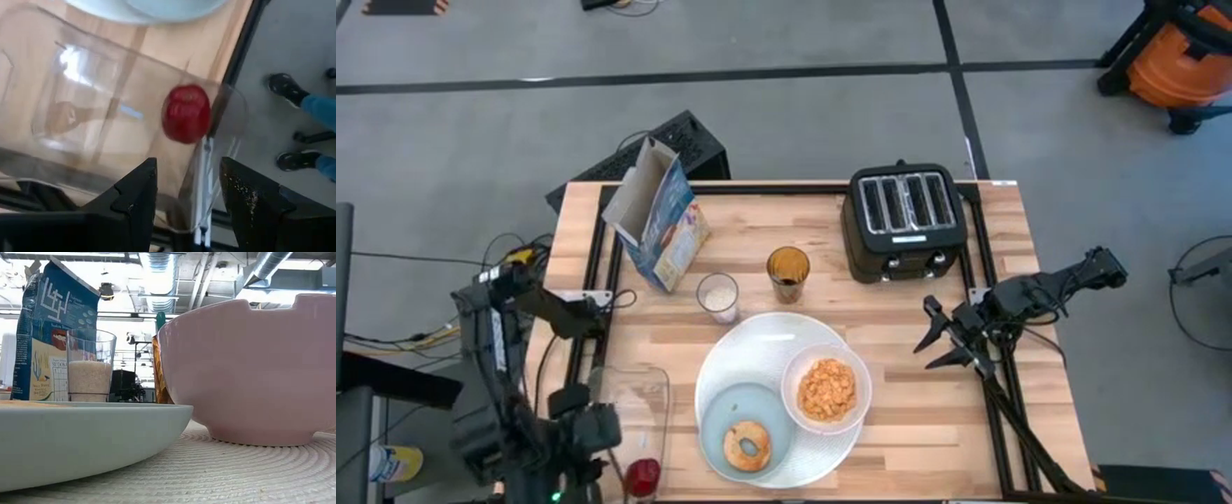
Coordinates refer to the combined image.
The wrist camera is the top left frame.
From this vantage point, how far off is the red apple at [186, 114]?
(A) 7.9 centimeters
(B) 14.5 centimeters
(C) 26.5 centimeters
(D) 4.3 centimeters
(C) 26.5 centimeters
